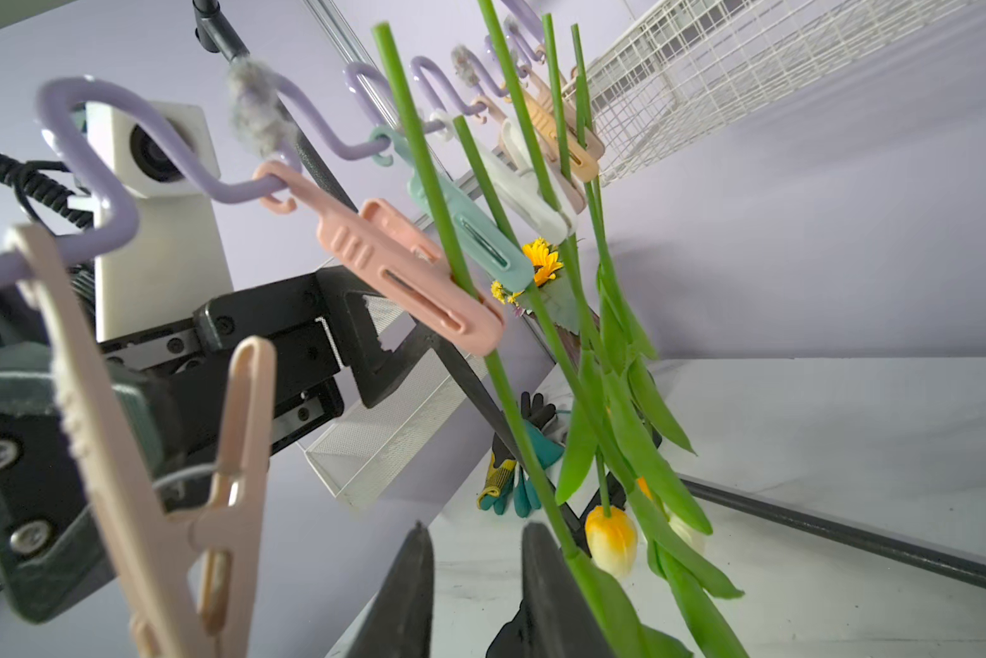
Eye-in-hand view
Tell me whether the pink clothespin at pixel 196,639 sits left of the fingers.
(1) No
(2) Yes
2
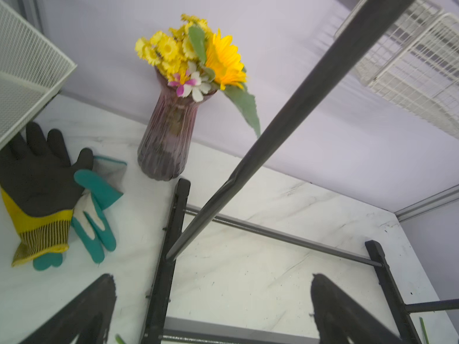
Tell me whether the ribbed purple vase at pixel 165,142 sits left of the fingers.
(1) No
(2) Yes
2
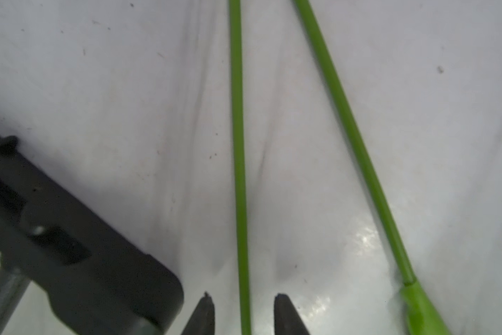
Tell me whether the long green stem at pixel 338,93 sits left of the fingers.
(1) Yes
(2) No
2
